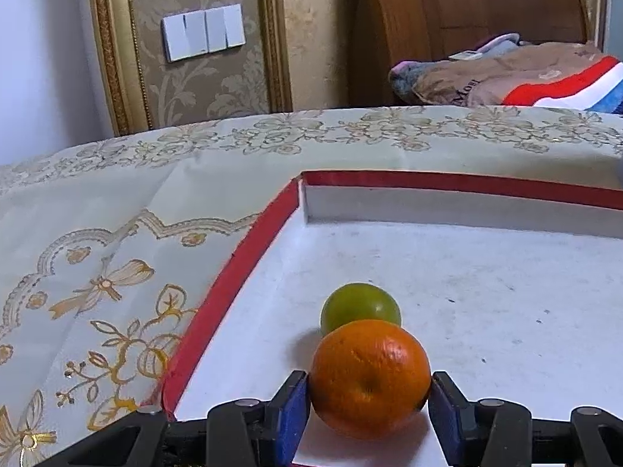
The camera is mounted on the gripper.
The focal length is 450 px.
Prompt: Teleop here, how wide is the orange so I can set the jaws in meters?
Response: 0.04 m.

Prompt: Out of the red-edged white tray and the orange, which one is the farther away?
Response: The red-edged white tray.

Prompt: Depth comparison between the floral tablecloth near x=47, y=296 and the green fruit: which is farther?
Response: The floral tablecloth.

